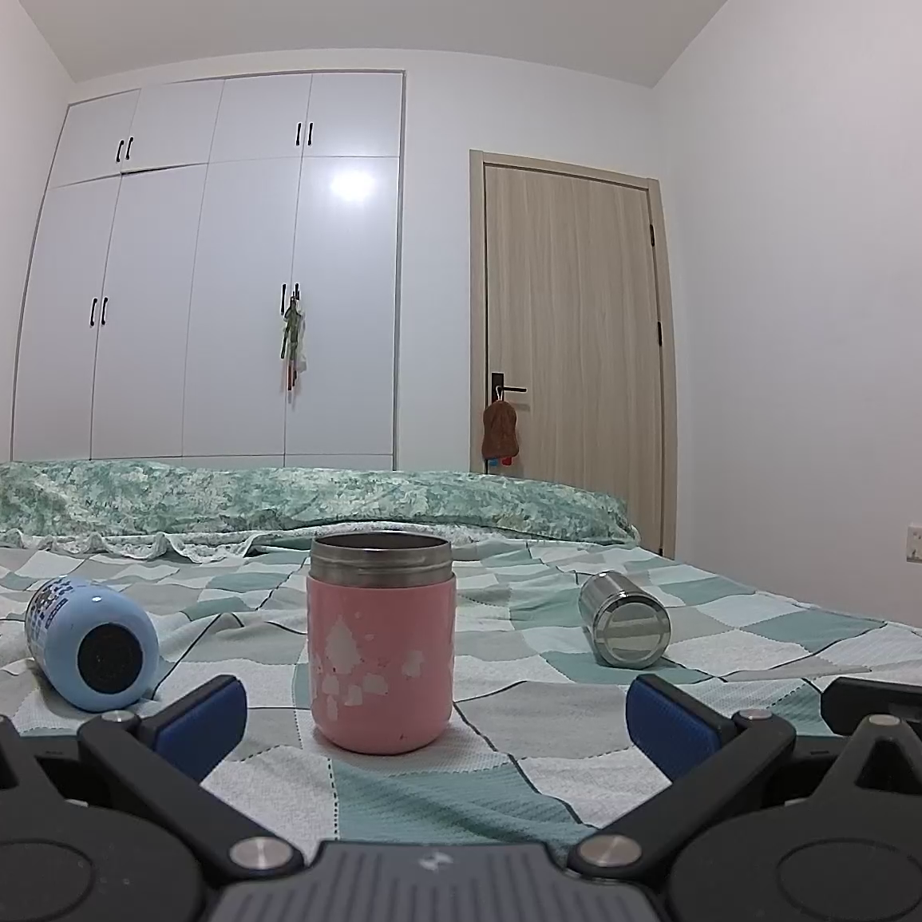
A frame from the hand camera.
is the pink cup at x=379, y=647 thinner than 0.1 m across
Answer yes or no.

yes

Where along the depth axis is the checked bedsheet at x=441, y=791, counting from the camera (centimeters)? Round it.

Around 24 cm.

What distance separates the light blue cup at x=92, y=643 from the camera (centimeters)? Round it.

32 cm from the camera.

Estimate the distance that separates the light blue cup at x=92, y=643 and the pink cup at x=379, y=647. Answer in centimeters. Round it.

Roughly 19 cm.

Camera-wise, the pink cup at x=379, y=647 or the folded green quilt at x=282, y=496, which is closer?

The nearer one is the pink cup.

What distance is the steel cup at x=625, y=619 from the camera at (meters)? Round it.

About 0.45 m from the camera.

